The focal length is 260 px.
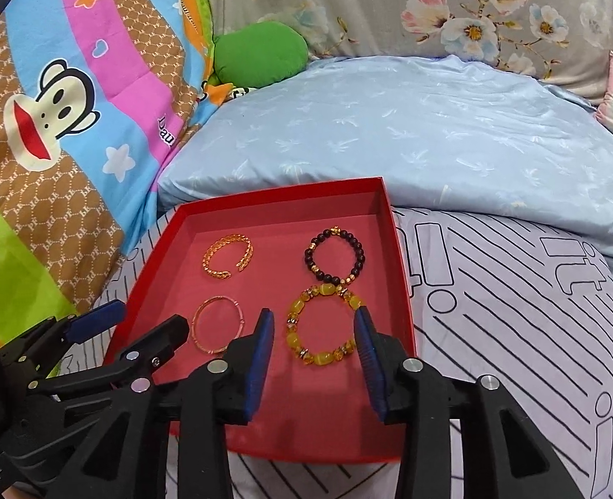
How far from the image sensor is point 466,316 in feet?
0.588

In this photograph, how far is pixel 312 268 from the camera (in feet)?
0.797

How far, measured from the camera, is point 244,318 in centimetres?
22.6

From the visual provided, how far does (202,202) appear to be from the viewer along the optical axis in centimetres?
29.0

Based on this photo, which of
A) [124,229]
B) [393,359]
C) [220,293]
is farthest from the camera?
[124,229]

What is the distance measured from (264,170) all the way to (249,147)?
8.8 centimetres

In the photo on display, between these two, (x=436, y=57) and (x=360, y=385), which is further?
(x=436, y=57)

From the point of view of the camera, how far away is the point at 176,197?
15.70 inches

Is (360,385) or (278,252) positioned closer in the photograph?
(360,385)

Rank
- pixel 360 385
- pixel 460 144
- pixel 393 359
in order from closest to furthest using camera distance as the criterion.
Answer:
pixel 393 359
pixel 360 385
pixel 460 144

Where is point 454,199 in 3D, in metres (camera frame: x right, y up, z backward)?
(0.160, 0.055, -0.249)

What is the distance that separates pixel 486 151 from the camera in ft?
0.919

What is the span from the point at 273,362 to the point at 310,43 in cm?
105.0

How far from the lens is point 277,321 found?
0.218 metres

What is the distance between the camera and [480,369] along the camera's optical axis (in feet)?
0.487

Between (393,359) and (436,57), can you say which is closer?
(393,359)

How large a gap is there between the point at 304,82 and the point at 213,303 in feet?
2.235

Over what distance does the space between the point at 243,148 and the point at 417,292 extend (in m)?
0.328

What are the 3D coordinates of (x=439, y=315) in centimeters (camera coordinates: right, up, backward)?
(10.6, -5.3, -18.7)

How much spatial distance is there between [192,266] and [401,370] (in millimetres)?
267

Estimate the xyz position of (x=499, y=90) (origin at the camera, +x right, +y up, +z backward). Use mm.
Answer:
(517, 432, -472)

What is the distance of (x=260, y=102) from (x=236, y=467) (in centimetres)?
69.9

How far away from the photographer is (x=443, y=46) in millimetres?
631
